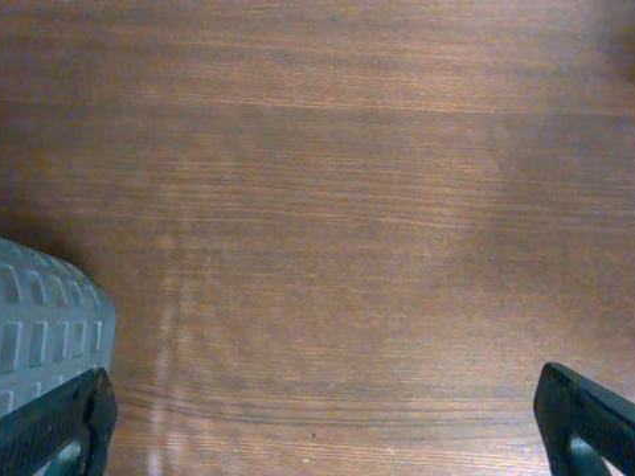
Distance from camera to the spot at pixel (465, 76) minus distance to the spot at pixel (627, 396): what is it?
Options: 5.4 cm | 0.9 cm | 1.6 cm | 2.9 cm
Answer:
5.4 cm
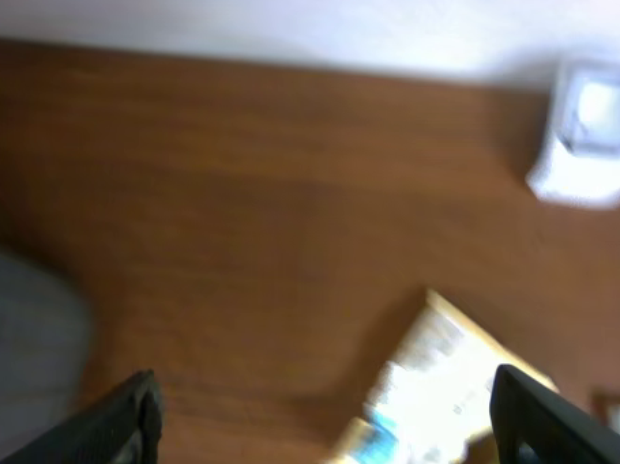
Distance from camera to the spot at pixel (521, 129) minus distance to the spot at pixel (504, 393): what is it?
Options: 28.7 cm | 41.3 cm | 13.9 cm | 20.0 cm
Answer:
41.3 cm
